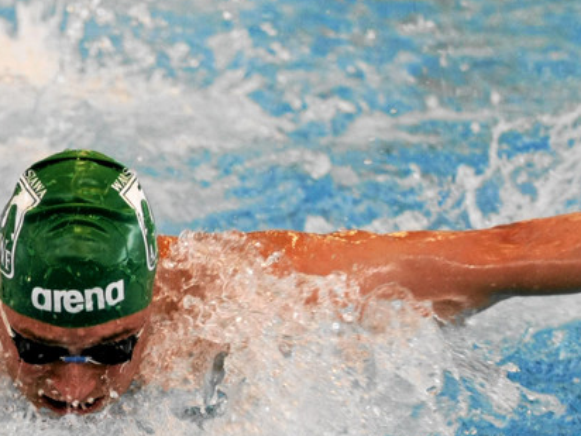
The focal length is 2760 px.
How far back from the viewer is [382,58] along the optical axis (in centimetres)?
900

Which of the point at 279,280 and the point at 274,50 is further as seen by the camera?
the point at 274,50

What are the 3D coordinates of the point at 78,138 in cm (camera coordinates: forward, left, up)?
(812, 62, 23)

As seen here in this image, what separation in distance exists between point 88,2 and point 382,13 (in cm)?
101

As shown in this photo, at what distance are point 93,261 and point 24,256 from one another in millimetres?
157

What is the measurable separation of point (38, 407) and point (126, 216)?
0.69m

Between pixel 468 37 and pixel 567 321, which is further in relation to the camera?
pixel 468 37

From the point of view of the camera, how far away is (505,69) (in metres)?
8.89

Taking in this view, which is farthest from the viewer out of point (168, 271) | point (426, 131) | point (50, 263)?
point (426, 131)

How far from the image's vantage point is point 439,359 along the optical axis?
607cm

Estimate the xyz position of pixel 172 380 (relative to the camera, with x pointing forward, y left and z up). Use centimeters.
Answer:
(586, 25, -34)

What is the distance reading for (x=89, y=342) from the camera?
516cm

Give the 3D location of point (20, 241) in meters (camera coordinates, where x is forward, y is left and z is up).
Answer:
(5.07, 0.50, -0.04)

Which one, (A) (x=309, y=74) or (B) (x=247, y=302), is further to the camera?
(A) (x=309, y=74)

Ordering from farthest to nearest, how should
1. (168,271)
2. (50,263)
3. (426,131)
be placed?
(426,131)
(168,271)
(50,263)

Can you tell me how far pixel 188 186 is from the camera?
25.6 ft

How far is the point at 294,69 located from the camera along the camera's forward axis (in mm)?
8903

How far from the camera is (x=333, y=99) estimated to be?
28.3 ft

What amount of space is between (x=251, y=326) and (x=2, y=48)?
10.8 ft

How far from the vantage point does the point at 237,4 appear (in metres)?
9.57

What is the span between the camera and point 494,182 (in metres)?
7.81

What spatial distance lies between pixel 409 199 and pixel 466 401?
1.56 m

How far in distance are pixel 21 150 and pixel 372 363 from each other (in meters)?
2.27
